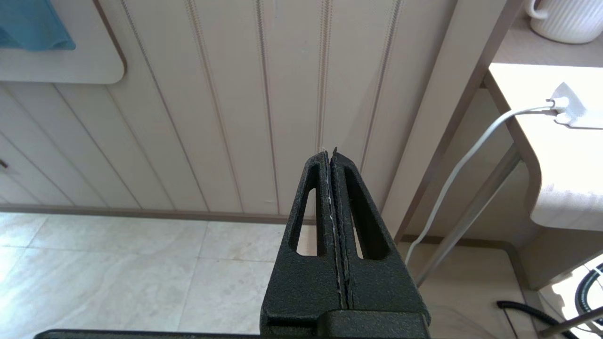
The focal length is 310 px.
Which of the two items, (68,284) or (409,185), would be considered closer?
(409,185)

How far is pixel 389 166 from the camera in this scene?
2.760 feet

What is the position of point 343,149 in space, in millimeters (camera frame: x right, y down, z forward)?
(106, -65, 804)

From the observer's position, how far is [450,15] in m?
0.536

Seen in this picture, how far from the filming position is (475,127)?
680 millimetres

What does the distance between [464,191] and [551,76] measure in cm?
51.5

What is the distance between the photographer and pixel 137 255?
995 millimetres

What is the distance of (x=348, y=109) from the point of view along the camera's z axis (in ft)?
2.327

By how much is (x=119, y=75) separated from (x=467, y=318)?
1.137 metres

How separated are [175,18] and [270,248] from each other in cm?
70.2

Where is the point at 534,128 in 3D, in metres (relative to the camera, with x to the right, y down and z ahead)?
(0.257, -0.050, 0.337)

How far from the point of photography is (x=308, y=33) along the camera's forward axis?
22.97 inches

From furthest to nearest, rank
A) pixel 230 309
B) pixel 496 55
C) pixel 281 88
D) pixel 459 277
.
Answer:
pixel 459 277 > pixel 230 309 > pixel 281 88 > pixel 496 55

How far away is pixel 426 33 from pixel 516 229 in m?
0.779

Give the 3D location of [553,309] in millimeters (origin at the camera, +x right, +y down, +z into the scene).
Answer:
(775, 418, 942)

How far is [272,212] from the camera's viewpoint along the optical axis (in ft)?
3.400

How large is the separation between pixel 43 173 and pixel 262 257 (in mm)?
736

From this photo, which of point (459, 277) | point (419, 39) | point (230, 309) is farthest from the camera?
point (459, 277)

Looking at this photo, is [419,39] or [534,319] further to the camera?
[534,319]

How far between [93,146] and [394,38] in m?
0.820

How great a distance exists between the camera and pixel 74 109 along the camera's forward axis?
29.60 inches

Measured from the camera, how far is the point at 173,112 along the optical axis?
0.741 m

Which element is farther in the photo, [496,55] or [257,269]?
[257,269]
